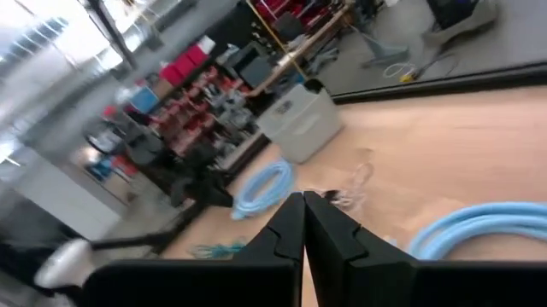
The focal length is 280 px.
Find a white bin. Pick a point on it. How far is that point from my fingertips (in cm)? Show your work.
Where the fingertips would meet: pixel (301, 201), depth ≈ 10.9 cm
White bin: pixel (299, 123), depth ≈ 49.0 cm
Ahead = object depth - fingertip depth = 49.0 - 10.9 = 38.1 cm
Right of the fingertips ≈ 3.4 cm
Down from the fingertips ≈ -7.5 cm
Total distance = √(ahead² + right² + down²) = √(38.1² + 3.4² + (-7.5)²) = 39.0 cm
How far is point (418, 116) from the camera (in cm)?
38.4
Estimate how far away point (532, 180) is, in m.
0.216
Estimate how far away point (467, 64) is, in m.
1.958
